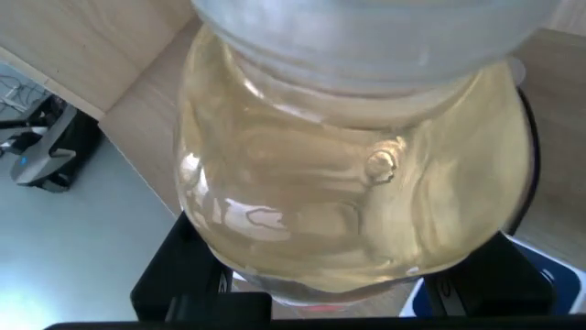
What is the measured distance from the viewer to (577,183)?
0.28m

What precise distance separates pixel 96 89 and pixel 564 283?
2.409ft

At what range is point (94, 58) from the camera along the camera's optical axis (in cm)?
56.5

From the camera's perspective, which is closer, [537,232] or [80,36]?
[537,232]

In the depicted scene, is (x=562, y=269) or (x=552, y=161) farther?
(x=552, y=161)

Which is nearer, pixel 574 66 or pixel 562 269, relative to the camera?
pixel 562 269

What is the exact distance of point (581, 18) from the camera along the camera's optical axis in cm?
32.5

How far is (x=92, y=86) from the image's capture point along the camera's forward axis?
0.58 metres

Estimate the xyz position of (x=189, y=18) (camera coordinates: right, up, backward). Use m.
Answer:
(-0.219, 0.313, -0.639)

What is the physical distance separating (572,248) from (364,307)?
19.2 centimetres

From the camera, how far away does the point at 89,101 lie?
23.42 inches

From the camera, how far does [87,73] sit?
1.867 feet

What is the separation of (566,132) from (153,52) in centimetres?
69.2

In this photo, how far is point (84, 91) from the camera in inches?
22.85

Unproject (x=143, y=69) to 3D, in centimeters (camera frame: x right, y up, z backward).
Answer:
(-31.6, 20.2, -63.2)

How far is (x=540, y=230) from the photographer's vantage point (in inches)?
10.86

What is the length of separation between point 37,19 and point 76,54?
0.229 ft

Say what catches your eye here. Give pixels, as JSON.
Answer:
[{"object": "bottle", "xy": [356, 183]}]
